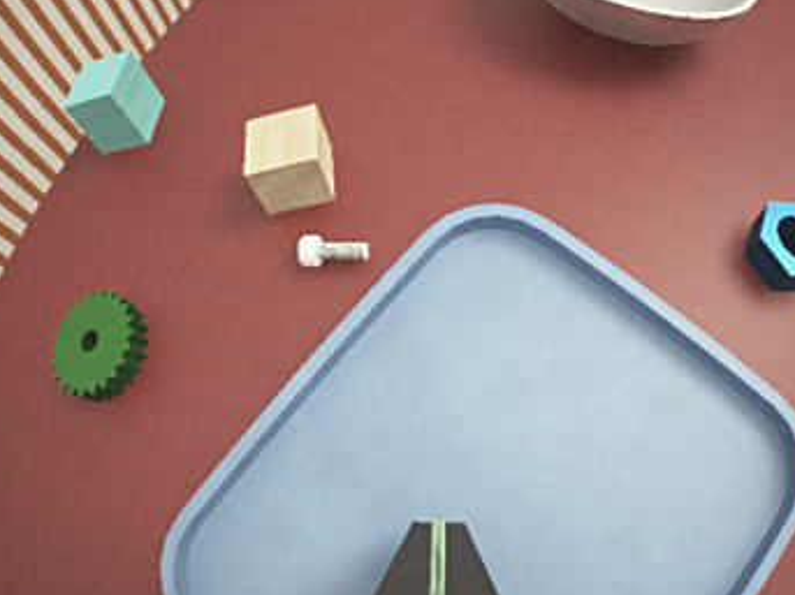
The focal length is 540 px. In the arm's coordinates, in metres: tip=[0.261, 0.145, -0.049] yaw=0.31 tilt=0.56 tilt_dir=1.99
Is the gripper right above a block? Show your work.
Block: at (288, 160)
Where the gripper would land: (440, 539)
Error right in the picture ≈ -0.057 m
Error up in the picture ≈ 0.129 m
Picture right, in the arm's axes = (cos(yaw), sin(yaw)) = (cos(0.31), sin(0.31)) = (0.952, 0.305)
Picture up, in the arm's axes = (-sin(yaw), cos(yaw)) = (-0.305, 0.952)
Move = error right * picture right + error up * picture up = -0.057 * (0.952, 0.305) + 0.129 * (-0.305, 0.952) = (-0.094, 0.105) m
Goal = tip + move = (0.261, 0.145) + (-0.094, 0.105) = (0.167, 0.250) m
Length of the move = sqrt((-0.094)^2 + 0.105^2) = 0.141 m
Lined up (within 0.02 m)? 0.141 >= 0.02, so no
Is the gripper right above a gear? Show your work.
Gear: at (112, 350)
Where the gripper would land: (440, 539)
Error right in the picture ≈ -0.129 m
Error up in the picture ≈ 0.060 m
Picture right, in the arm's axes = (cos(yaw), sin(yaw)) = (cos(0.31), sin(0.31)) = (0.952, 0.305)
Picture up, in the arm's axes = (-sin(yaw), cos(yaw)) = (-0.305, 0.952)
Move = error right * picture right + error up * picture up = -0.129 * (0.952, 0.305) + 0.060 * (-0.305, 0.952) = (-0.141, 0.018) m
Goal = tip + move = (0.261, 0.145) + (-0.141, 0.018) = (0.120, 0.163) m
Length of the move = sqrt((-0.141)^2 + 0.018^2) = 0.142 m
Lined up (within 0.02 m)? 0.142 >= 0.02, so no
